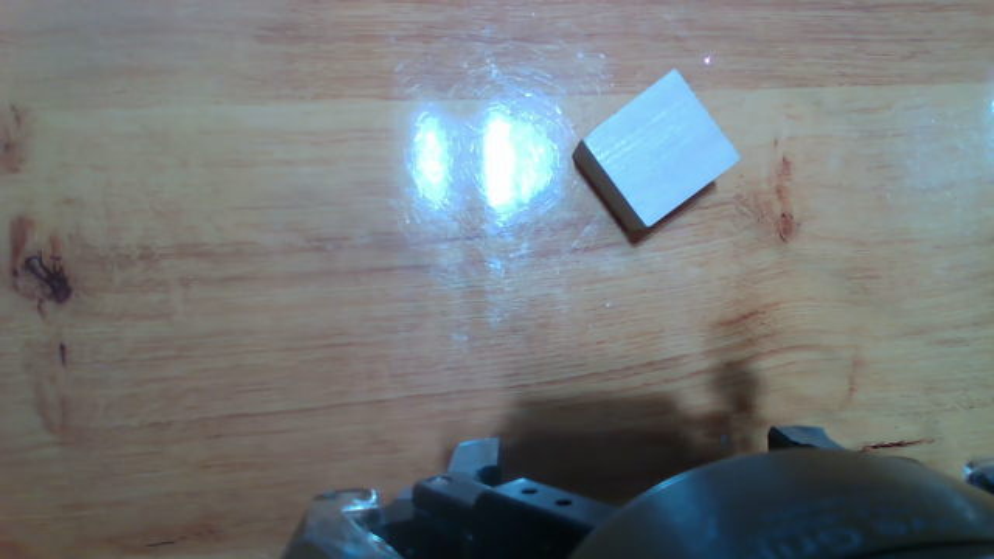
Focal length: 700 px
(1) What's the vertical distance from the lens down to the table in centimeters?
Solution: 42.6
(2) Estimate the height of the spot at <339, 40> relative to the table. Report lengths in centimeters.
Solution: 0.0
